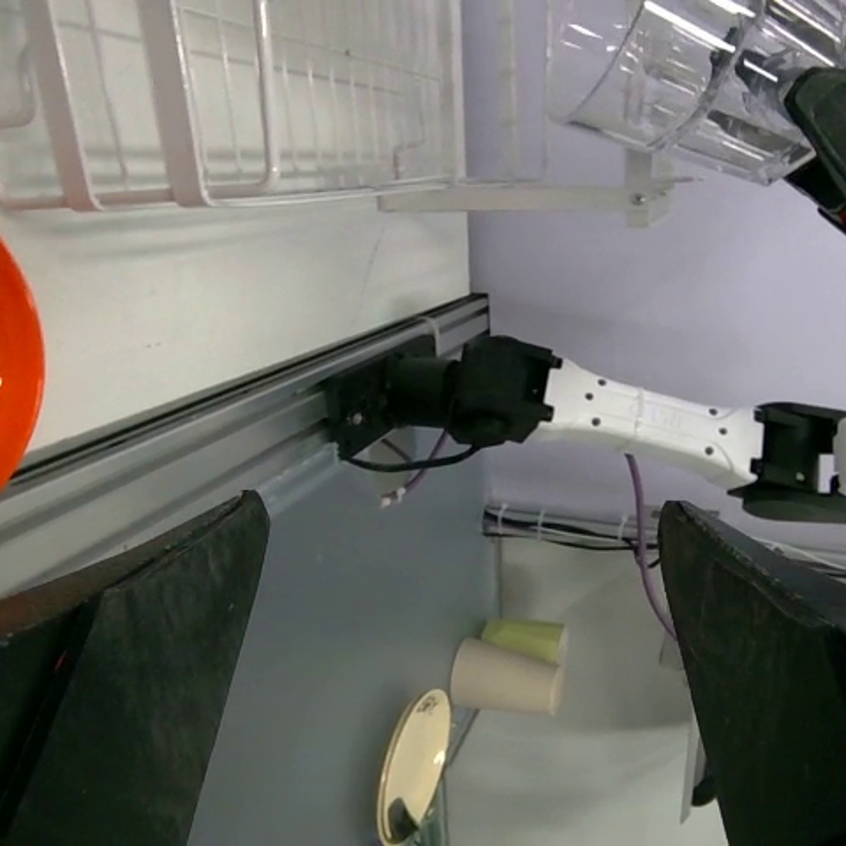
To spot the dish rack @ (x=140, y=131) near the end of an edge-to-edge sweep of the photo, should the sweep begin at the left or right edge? right
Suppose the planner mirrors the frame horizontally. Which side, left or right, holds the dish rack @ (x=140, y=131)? right
